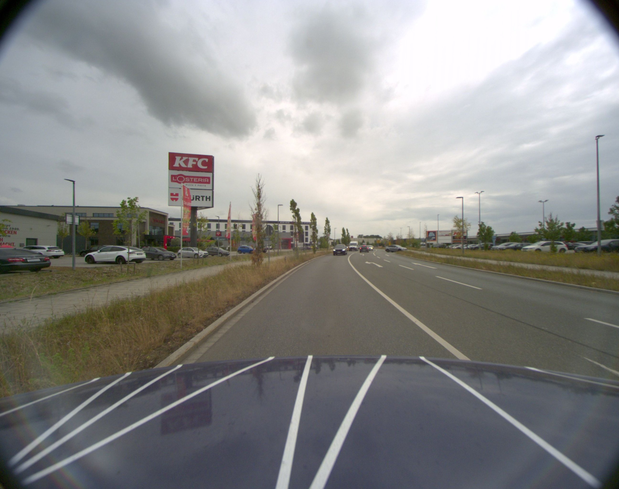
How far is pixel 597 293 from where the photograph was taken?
725cm

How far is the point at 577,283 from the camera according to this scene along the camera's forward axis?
8.49m

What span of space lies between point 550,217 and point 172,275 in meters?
34.7

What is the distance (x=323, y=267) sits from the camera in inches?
628

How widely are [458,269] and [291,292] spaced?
13165mm

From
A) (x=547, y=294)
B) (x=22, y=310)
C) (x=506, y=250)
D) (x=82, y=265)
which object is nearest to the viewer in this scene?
(x=22, y=310)

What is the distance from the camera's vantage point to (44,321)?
15.3 ft

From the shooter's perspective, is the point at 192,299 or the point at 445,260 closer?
the point at 192,299

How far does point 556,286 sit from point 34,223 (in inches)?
2007

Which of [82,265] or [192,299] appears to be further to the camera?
[82,265]

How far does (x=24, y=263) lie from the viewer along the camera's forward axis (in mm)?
11935

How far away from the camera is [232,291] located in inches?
287

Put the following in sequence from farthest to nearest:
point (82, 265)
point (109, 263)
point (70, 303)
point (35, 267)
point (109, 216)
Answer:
point (109, 216)
point (109, 263)
point (82, 265)
point (35, 267)
point (70, 303)

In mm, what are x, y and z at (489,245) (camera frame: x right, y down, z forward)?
(29400, -202, 35645)

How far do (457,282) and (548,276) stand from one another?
397 cm

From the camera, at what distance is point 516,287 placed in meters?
8.51

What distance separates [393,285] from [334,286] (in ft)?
7.84

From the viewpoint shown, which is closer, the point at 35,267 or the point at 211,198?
the point at 35,267

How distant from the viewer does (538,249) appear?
92.1 feet

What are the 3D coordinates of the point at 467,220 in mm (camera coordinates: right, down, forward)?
(21599, -3648, 29995)

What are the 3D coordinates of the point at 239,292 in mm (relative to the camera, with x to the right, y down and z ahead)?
(-2375, 1524, 7208)

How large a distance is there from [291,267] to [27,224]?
38.4m

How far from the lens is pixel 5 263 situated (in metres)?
11.5
